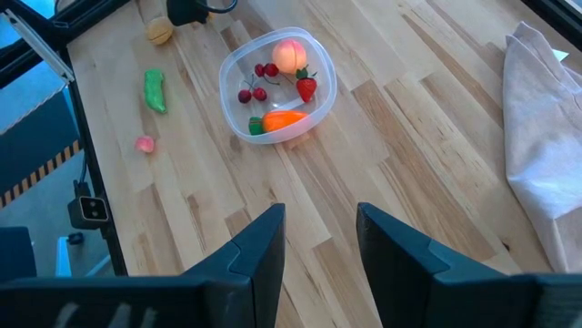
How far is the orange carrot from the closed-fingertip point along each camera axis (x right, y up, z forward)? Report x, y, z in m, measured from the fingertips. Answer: (-0.029, 0.089, 0.332)
